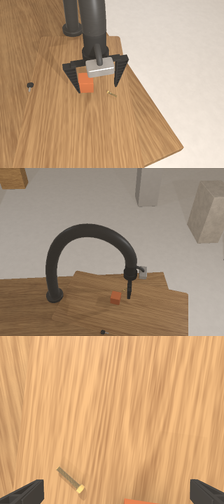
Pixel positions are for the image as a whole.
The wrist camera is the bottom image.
From where the picture was taken, the bolt at (71,480) is about 0.202 metres away.
Measured from the camera, point (9,432) is 0.212 metres away.
From the lens, point (20,468) is about 0.212 metres away.
Seen from the camera, point (102,408) lies at a depth of 0.204 metres.
The z-distance from the camera to point (210,346) is 0.194 metres.
From where the picture was taken, point (187,381) is about 0.197 metres away.
The actual distance between point (187,381) and point (121,341) is close to 0.081 metres.
Point (154,460) sits 0.203 metres from the camera.
